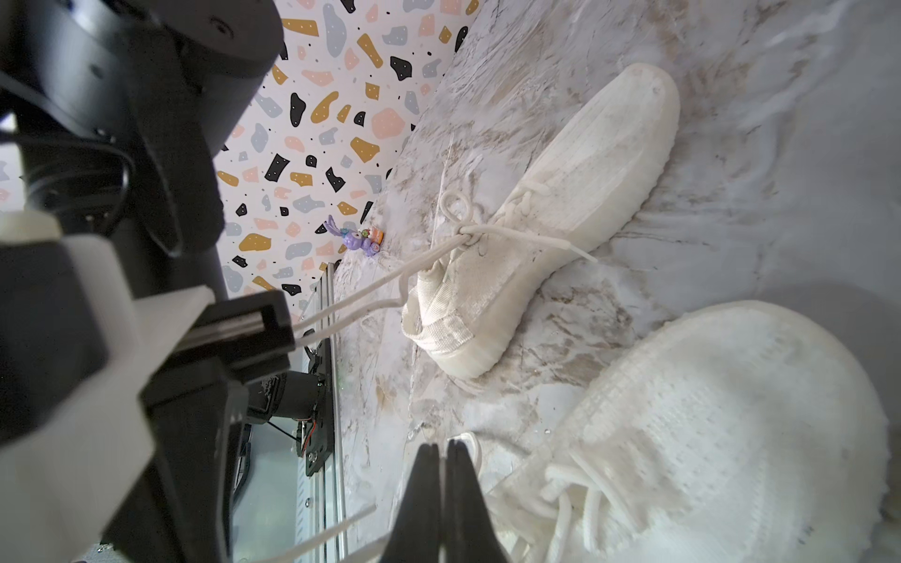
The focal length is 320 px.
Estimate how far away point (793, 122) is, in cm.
15.2
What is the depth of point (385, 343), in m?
0.402
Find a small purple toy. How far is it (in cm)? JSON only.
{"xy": [364, 239], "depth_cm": 50.8}
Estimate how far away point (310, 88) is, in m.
0.551
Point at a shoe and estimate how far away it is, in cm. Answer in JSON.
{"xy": [589, 180], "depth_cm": 19.3}
